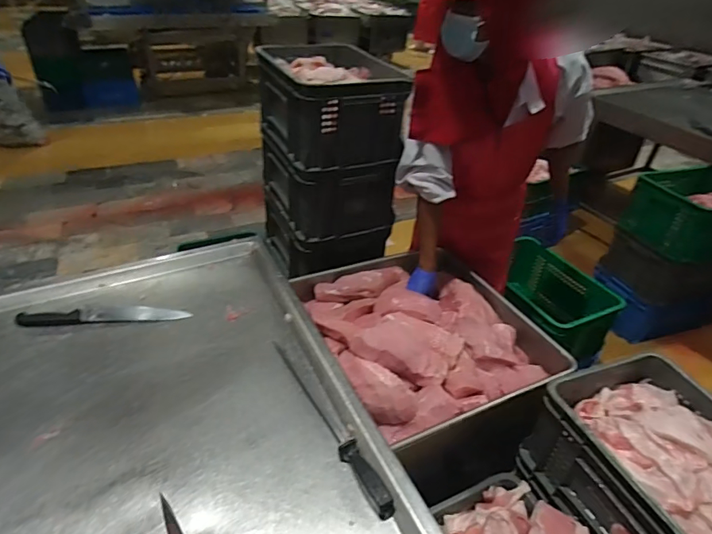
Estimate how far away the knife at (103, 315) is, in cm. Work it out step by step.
Edge pixels: (14, 319), (188, 312)
True span parallel to the image plane ≈ 39.7 cm
Span in pixels = sqrt((188 - 14)^2 + (319 - 312)^2) = 174 px
Focal length ≈ 460 px
Distance from the camera = focal length * true span / span in pixels = 460 * 39.7 / 174 = 105.0 cm
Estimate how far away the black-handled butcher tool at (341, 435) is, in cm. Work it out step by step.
Edge pixels: (278, 342), (389, 519)
True span parallel to the image plane ≈ 37.1 cm
Span in pixels = sqrt((389 - 278)^2 + (519 - 342)^2) = 209 px
Distance from the camera = focal length * true span / span in pixels = 460 * 37.1 / 209 = 81.7 cm
